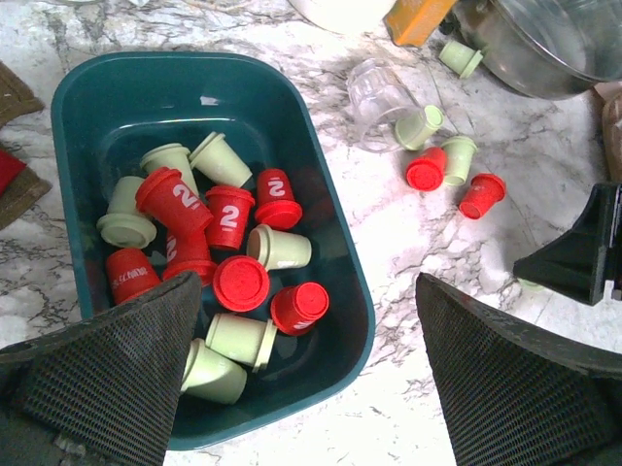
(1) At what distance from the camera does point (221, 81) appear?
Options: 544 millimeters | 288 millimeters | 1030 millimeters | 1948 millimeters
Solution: 288 millimeters
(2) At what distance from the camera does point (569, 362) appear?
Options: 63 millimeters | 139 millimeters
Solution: 63 millimeters
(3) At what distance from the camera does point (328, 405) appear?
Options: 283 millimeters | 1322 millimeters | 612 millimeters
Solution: 283 millimeters
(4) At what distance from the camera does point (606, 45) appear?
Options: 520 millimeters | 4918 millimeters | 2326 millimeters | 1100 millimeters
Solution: 520 millimeters
